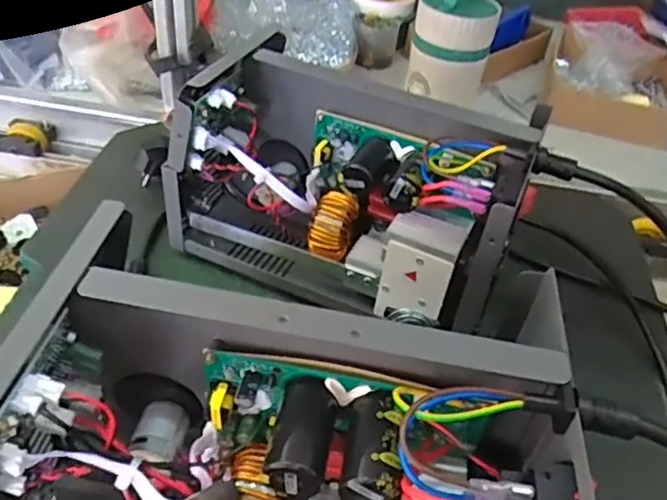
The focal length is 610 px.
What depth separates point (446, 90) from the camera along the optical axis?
748 mm

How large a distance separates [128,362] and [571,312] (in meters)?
0.421

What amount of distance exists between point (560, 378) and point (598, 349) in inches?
12.55

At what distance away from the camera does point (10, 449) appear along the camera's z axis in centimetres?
27.0

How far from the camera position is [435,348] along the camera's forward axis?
0.937ft

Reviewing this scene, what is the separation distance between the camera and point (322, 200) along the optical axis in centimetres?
51.5

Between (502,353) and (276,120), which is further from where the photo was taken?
(276,120)

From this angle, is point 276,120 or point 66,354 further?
point 276,120

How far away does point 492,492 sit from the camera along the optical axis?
253 millimetres

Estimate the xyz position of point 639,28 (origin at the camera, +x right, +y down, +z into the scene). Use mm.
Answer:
(478, -347, 961)

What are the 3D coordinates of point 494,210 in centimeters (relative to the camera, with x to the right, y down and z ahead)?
(10.5, -2.6, 40.0)

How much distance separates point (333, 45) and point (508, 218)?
488mm

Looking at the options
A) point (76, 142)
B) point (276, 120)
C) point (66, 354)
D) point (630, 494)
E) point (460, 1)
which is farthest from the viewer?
point (76, 142)

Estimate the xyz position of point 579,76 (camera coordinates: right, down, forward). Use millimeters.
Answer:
(370, -261, 921)

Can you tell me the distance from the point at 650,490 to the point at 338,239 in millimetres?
292

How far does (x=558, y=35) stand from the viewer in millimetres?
982

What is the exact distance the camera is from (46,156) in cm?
76.5

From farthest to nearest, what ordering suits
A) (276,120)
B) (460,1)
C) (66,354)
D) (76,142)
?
(76,142)
(460,1)
(276,120)
(66,354)

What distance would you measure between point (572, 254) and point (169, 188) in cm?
39.1

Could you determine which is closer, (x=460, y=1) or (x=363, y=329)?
(x=363, y=329)

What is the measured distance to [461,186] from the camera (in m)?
0.420

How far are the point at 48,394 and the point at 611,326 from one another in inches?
18.87

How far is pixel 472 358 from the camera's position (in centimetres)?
28.4
